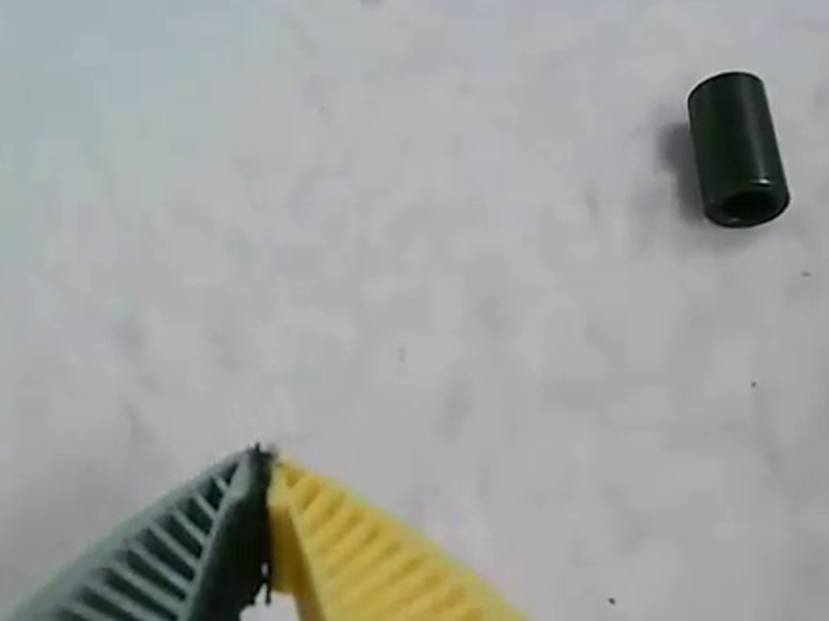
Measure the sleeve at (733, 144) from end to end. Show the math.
True size ≈ 3.8 cm
Edge pixels: (718, 76), (751, 226)
Size in the image = √((751 - 718)² + (226 - 76)²) = 154 px
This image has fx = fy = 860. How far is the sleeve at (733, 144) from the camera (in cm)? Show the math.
Distance from the camera = focal length × true size / size in the image = 860 × 3.8 / 154 = 21.2 cm
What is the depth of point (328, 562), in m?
0.103
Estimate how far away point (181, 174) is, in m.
0.236
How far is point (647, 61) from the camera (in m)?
0.235
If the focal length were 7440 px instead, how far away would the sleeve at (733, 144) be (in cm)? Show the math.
Distance from the camera = focal length × true size / size in the image = 7440 × 3.8 / 154 = 183.6 cm
